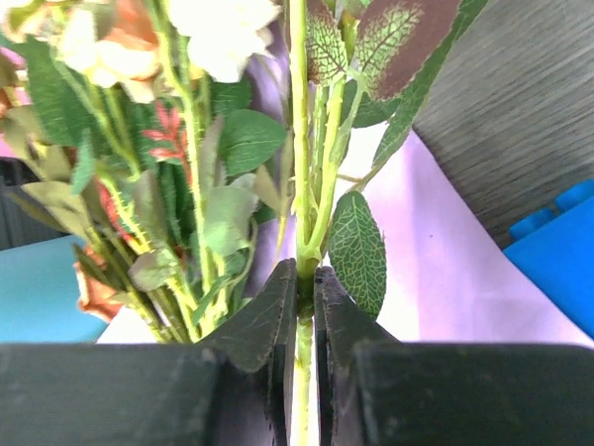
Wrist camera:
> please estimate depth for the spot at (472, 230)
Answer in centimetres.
14.2 cm
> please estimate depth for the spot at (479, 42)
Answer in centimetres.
15.3 cm
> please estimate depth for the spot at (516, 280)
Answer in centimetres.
12.7 cm
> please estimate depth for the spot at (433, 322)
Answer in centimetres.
16.7 cm
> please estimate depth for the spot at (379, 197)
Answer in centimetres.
18.4 cm
